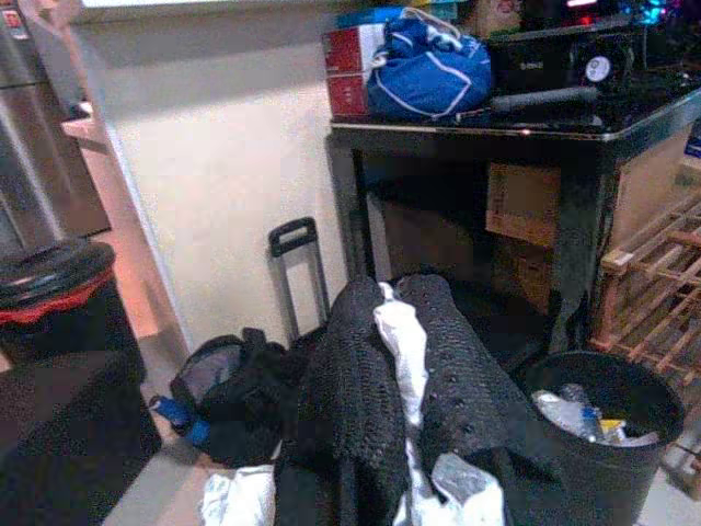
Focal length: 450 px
Distance of the point at 356,181 from the lens?
Options: 1.170 metres | 2.257 metres | 0.315 metres | 0.607 metres
1.170 metres
Is the blue bag at 427,65 nearer to the camera than the open black rubbish bin at 597,422, or the other way round?
Options: the open black rubbish bin | the blue bag
the open black rubbish bin
What's the camera's distance to the dark backpack at 236,395?
Options: 0.881 metres | 0.478 metres
0.881 metres
What is the depth separation between the cream wall at 220,174 and the point at 307,285, the farther of the two?
Options: 0.122 metres | 0.216 metres | 0.068 metres
0.216 metres
What's the straight distance from the dark backpack at 236,395 over to the cream wall at 220,174?
Options: 0.510 metres | 0.886 metres
0.510 metres
